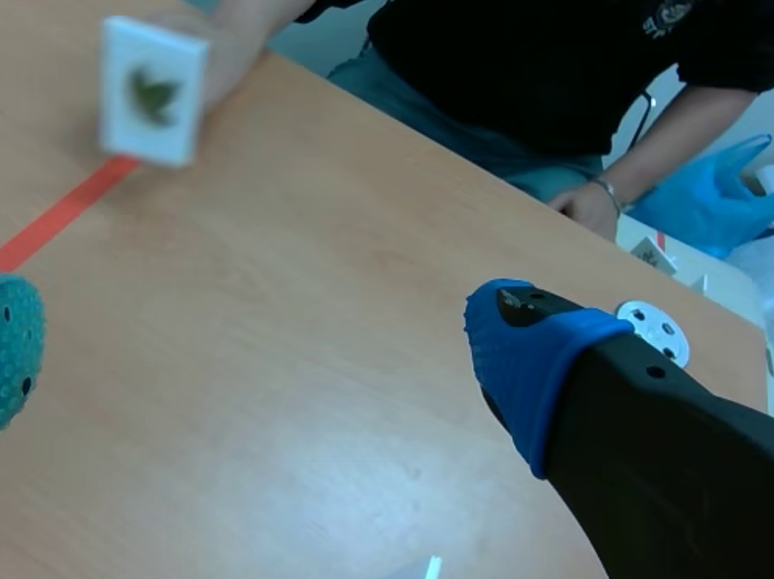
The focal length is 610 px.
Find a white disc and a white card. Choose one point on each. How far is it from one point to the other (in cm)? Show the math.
White disc: at (657, 329), depth ≈ 58.7 cm
White card: at (153, 64), depth ≈ 40.6 cm
Offset in the image plane ≈ 48.1 cm
Depth offset = 58.7 - 40.6 = 18.1 cm
Total distance = sqrt(offset in the image plane^2 + depth offset^2) = sqrt(48.1^2 + 18.1^2) = 51.4 cm
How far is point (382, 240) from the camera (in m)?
0.543
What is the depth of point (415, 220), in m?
0.572
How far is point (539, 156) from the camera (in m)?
0.872
